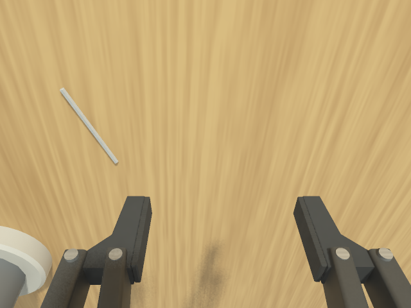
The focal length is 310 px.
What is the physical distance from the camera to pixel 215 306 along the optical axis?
375 mm

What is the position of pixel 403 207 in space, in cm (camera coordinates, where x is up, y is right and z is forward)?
(-4.8, 17.8, 27.5)

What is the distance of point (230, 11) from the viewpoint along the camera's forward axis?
17.0cm

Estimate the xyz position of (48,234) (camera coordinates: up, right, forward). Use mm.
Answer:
(-74, -143, 280)

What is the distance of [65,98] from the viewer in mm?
195

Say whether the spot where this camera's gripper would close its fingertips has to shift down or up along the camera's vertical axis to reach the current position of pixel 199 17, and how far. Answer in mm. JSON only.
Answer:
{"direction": "up", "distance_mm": 99}

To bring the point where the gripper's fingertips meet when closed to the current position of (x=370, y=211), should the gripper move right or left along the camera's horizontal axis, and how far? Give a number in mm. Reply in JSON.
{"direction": "right", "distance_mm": 141}

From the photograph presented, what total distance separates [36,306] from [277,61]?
38.0 centimetres

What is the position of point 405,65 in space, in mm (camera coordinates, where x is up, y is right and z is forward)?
(56, 126, 193)

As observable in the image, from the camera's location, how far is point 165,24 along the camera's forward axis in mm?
173

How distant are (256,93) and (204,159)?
0.213 ft

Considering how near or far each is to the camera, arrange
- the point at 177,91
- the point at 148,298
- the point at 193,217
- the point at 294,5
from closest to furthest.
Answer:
the point at 294,5 < the point at 177,91 < the point at 193,217 < the point at 148,298

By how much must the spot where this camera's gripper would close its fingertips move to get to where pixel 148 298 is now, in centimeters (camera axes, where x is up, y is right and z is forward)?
(-14.5, -7.5, 22.1)

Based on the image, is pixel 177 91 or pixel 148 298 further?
pixel 148 298

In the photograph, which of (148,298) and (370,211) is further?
(148,298)

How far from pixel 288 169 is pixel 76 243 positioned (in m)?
0.20

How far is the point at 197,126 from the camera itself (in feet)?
0.71

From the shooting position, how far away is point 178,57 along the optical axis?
0.18 m

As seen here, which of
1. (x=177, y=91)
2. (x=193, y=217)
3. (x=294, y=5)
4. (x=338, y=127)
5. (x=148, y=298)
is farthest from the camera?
(x=148, y=298)

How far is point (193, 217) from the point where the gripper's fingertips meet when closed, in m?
0.14

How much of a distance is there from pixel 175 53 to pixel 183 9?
2.5 cm

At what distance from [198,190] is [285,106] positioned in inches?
3.88

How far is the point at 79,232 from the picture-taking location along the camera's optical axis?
28.1 cm

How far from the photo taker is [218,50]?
18.3cm

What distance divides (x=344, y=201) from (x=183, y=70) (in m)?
0.18

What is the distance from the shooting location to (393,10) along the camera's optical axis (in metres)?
0.17

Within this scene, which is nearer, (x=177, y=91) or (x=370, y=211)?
(x=177, y=91)
